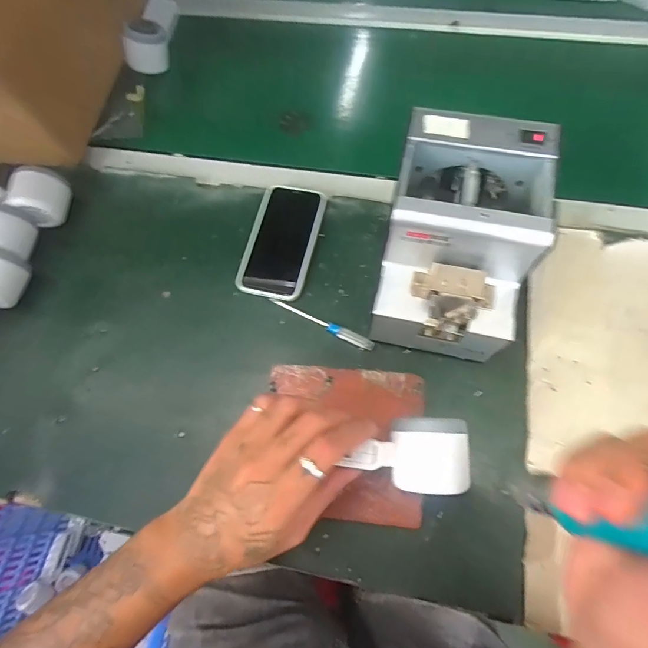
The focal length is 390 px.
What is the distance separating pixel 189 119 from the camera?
84.4 centimetres

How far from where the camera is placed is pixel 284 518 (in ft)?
0.835

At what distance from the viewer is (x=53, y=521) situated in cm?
96.9

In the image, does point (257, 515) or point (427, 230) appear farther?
point (427, 230)

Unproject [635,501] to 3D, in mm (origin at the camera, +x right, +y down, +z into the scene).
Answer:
(132, 75, 165)

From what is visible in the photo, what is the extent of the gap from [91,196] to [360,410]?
432 mm

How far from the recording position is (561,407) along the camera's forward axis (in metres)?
0.387

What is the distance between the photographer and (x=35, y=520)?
91.8 cm

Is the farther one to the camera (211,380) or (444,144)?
(211,380)

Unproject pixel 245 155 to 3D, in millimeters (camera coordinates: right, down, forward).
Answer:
(-200, -430, 998)

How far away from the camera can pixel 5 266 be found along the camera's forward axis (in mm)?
464

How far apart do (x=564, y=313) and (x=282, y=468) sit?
349 mm

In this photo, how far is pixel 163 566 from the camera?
273 mm

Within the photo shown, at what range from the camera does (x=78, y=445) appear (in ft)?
1.517

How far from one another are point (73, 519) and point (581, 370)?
119.9cm

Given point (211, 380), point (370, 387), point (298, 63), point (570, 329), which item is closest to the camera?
point (370, 387)

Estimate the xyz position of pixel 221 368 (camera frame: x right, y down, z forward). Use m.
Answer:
(-0.148, 0.064, 0.562)

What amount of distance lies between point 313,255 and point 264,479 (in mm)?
280

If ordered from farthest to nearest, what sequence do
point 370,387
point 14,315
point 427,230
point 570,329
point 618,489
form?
point 14,315 > point 570,329 > point 370,387 > point 427,230 > point 618,489

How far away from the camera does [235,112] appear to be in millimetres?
929

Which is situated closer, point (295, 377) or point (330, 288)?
point (295, 377)

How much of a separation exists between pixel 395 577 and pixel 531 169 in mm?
381

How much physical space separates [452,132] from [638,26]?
0.521 metres
